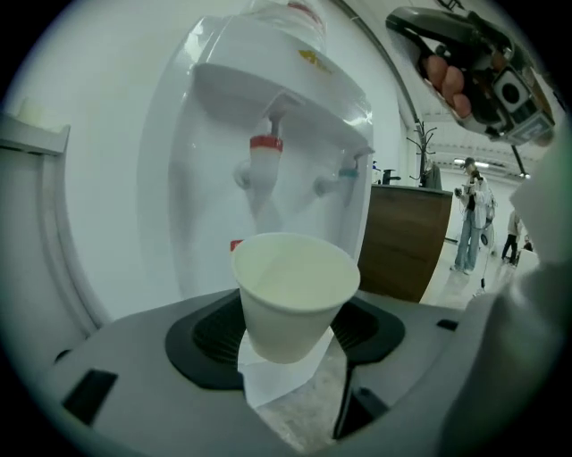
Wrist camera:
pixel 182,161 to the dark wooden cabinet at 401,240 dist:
79.3 centimeters
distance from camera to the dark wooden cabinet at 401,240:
53.6 centimeters
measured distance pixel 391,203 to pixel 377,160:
44.9 centimeters
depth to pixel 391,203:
55.0 centimeters
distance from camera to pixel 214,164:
10.7 centimeters
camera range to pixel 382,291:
61.8 centimeters
